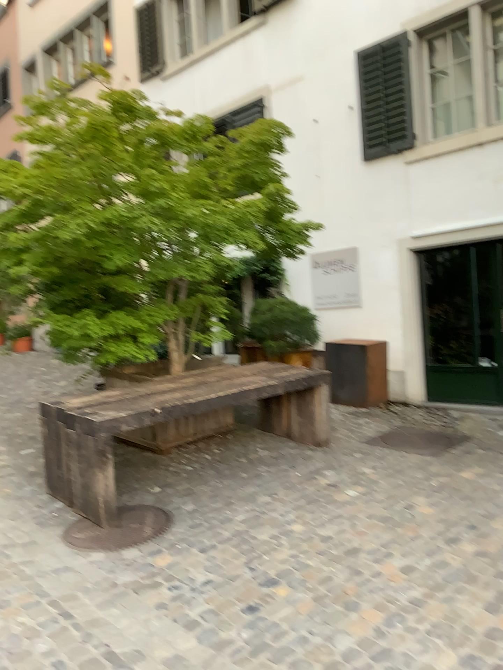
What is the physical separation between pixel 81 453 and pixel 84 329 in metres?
1.06

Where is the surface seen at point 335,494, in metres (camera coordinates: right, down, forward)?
(0.61, 1.20, 4.14)

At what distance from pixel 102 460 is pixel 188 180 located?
230 cm

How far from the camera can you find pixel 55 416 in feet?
13.7

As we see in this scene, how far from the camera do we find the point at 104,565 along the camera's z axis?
3230 millimetres

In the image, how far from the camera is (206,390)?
4.62 meters

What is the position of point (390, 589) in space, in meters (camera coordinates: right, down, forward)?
(0.70, 1.31, 2.85)

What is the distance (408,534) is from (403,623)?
37.2 inches

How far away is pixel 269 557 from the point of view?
3.24 m

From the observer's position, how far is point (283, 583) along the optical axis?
295 cm

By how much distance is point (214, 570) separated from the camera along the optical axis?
3.12 m

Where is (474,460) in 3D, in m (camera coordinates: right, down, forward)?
(1.90, 1.09, 4.79)

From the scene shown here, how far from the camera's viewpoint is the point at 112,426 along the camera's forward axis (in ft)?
12.7

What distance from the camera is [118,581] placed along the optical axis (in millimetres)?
3047

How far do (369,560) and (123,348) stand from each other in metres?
2.67

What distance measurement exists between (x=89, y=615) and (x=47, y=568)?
2.05 feet

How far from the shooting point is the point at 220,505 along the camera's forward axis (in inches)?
158
